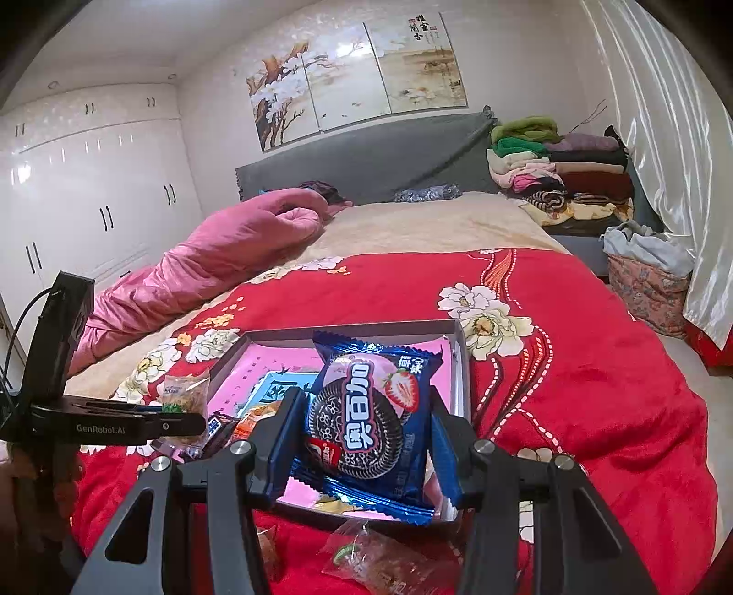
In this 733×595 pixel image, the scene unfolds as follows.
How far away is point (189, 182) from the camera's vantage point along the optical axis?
91.70 inches

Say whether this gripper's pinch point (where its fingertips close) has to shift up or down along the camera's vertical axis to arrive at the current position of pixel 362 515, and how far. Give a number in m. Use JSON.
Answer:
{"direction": "down", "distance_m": 0.100}

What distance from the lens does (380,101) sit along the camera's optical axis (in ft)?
5.67

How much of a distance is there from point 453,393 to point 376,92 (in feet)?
7.79

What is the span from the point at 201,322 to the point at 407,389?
55.6cm

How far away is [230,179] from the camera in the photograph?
230.0 cm

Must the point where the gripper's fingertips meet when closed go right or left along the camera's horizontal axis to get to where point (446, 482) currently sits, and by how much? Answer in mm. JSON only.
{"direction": "right", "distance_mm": 24}

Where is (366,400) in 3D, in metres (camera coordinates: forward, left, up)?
(0.100, -0.001, -0.030)

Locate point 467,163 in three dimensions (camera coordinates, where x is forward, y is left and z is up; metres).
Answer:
(1.640, -0.722, 1.093)

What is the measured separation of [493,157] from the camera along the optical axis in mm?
1493

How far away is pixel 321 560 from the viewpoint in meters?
0.14

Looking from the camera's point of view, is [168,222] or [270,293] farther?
[168,222]

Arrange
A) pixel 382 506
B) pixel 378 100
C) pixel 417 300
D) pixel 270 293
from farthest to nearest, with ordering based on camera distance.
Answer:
1. pixel 378 100
2. pixel 270 293
3. pixel 417 300
4. pixel 382 506

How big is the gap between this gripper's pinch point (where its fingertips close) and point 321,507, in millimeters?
113

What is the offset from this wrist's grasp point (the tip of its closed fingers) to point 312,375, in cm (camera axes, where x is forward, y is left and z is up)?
(19.4, 6.1, -2.9)

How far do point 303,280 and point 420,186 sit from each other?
5.102ft

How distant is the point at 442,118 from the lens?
159.8 cm

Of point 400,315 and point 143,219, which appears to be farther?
point 143,219

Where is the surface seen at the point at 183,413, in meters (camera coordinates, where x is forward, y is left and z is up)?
(0.176, 0.139, -0.072)

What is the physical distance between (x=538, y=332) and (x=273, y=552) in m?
0.34

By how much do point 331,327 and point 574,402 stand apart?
0.29m

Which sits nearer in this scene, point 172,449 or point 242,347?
point 172,449

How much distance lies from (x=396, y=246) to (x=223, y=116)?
2.65 m

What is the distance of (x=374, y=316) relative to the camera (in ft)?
1.39

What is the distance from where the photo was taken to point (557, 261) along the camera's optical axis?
0.45 metres

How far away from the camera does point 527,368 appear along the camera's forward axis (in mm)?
235

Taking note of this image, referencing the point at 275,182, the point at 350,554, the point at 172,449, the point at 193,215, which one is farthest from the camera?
the point at 193,215
